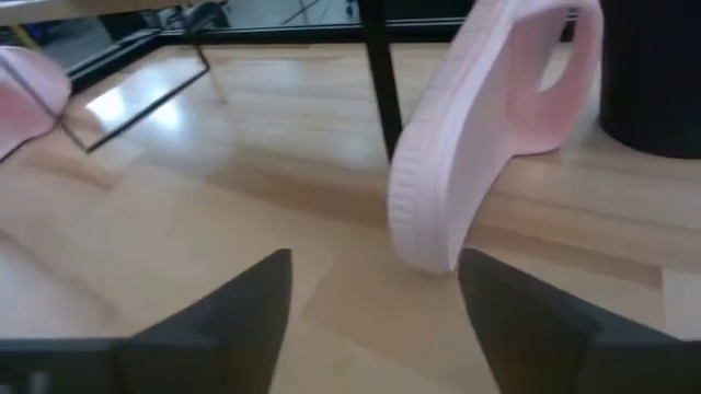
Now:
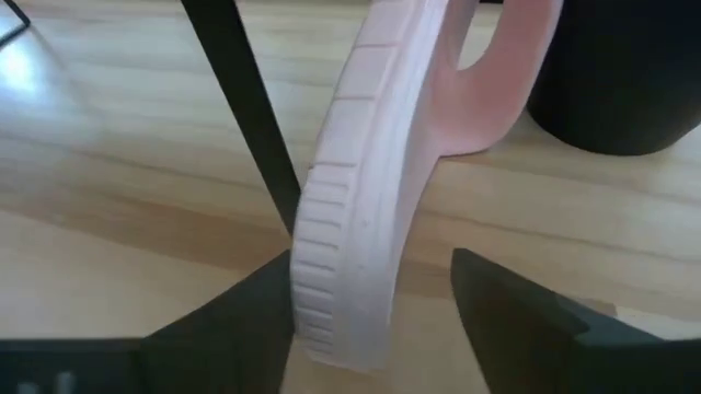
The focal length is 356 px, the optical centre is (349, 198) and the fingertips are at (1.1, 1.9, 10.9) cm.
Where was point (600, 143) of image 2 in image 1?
[663, 148]
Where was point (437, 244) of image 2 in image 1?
[504, 215]
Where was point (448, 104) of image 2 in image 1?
[522, 113]
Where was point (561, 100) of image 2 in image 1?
[626, 111]
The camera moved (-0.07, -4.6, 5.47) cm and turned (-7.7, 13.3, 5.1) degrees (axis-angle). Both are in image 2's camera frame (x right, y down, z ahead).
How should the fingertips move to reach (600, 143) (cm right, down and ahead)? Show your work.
In image 1: (663, 148)
Lens distortion: small
With the camera's turn undone = (663, 148) rotated by (7.7, -13.3, -5.1) degrees = (539, 88)
Shift in x = 539 - 600 = -61 px
Pixels from centre = 539 - 349 = 190 px
Depth = (focal length * move right - pixels from centre * move ahead) / shift = (356 * (-0.07) - 190 * 5.47) / (-61) = (-24.92 - 1039.3) / (-61) = -1064.22 / (-61) = 17.4 cm
Right of the camera ≈ 12.5 cm
Down from the camera ≈ -2.7 cm
From the fingertips = (right, down, depth) - fingertips = (12.5, -2.7, 17.4) - (1.1, 1.9, 10.9) = (11.4, -4.6, 6.5) cm
If I closed now, would that point be between the fingertips? no
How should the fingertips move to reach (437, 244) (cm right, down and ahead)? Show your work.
In image 1: (504, 215)
Lens distortion: small
With the camera's turn undone = (504, 215) rotated by (7.7, -13.3, -5.1) degrees = (412, 158)
Shift in y = 158 - 244 = -86 px
Pixels from centre = 158 - 198 = -40 px
Depth = (focal length * move down - pixels from centre * move ahead) / shift = (356 * (-4.6) - (-40) * 5.47) / (-86) = (-1637.6 - (-218.8)) / (-86) = -1418.8 / (-86) = 16.5 cm
Right of the camera = (x - centre x) * depth / focal length = (437 - 349) * 16.5 / 356 = 4.1 cm
Down from the camera = (y - centre y) * depth / focal length = (244 - 198) * 16.5 / 356 = 2.1 cm
From the fingertips = (right, down, depth) - fingertips = (4.1, 2.1, 16.5) - (1.1, 1.9, 10.9) = (3.0, 0.2, 5.6) cm
If I closed now, would that point be between the fingertips? no
